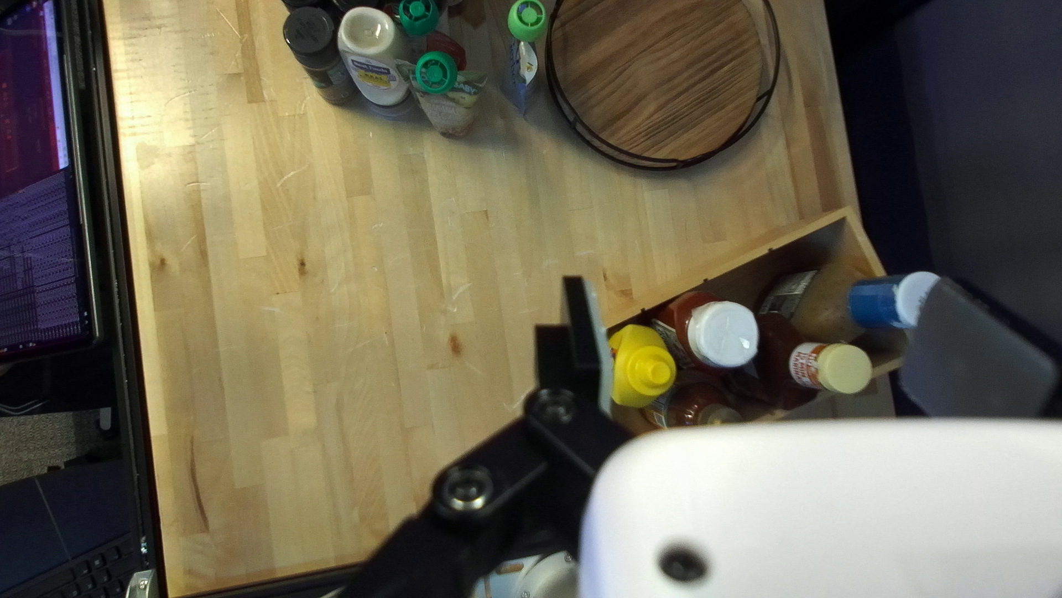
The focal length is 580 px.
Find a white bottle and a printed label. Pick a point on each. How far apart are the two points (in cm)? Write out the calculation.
White bottle: pixel (374, 44), depth ≈ 47.4 cm
Printed label: pixel (805, 354), depth ≈ 44.5 cm
Gap in the image plane ≈ 42.1 cm
Depth gap = 47.4 - 44.5 = 2.9 cm
Total distance = √(gap in the image plane² + depth gap²) = √(42.1² + 2.9²) = 42.2 cm
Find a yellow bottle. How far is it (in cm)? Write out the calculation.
Pixel: (643, 368)
Edges: (641, 325), (645, 406)
Size in the image = √((645 - 641)² + (406 - 325)²) = 81 px
Actual size ≈ 6.6 cm
Distance from the camera = focal length × actual size / size in the image = 580 × 6.6 / 81 = 47.3 cm
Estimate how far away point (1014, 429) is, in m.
0.089
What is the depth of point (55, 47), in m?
0.567
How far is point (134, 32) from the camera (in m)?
0.587
